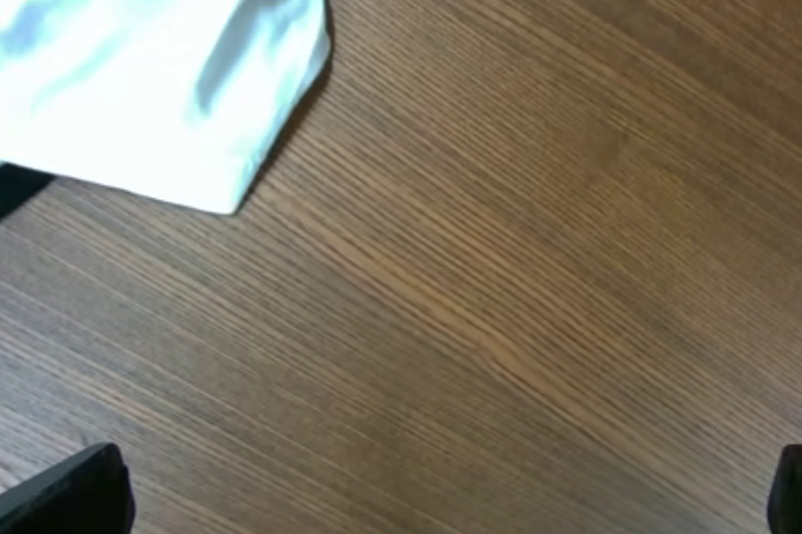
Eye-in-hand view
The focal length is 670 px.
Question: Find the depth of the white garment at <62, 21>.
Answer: 191mm

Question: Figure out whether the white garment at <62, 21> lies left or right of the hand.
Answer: Left

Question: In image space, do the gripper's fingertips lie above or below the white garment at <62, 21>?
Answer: Below

